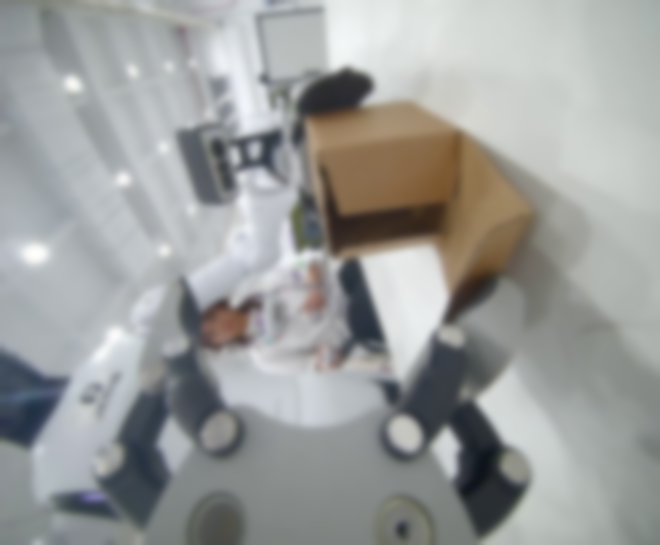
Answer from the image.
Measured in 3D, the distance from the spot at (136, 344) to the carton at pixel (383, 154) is 54.4 centimetres.
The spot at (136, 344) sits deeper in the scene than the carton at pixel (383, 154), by 31.2 centimetres.
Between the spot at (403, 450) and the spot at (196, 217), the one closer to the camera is the spot at (403, 450).
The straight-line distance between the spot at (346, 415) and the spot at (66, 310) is 524.7 centimetres.
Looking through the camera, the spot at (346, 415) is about 46.2 centimetres away.
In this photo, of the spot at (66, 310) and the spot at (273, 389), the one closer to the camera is the spot at (273, 389).
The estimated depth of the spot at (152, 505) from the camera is 5.1 centimetres.
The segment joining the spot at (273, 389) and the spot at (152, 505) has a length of 47.7 centimetres.
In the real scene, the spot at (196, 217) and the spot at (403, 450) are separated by 720.8 centimetres, point to point.
